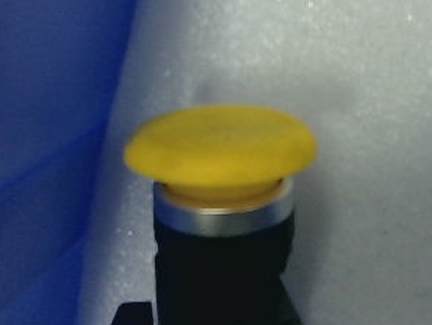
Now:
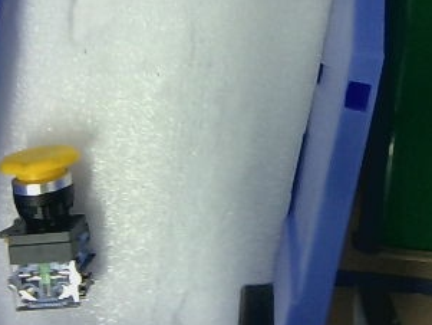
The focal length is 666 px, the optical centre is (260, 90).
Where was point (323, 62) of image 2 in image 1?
out of view
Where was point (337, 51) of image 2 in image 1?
out of view
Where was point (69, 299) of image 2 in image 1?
out of view
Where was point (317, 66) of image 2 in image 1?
out of view
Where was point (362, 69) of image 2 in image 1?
out of view
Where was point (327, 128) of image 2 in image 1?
out of view
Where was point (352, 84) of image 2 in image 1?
out of view
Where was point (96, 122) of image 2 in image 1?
[374, 90]
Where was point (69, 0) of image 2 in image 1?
out of view
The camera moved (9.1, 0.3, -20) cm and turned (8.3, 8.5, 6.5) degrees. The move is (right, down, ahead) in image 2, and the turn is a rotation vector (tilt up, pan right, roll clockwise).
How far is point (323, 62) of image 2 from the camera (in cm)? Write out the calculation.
Match in image 1: out of view, so can't triangulate
Depth by eye: about 33.4 cm
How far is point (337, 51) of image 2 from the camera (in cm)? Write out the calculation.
Match in image 1: out of view, so can't triangulate
Depth by eye: about 28.7 cm
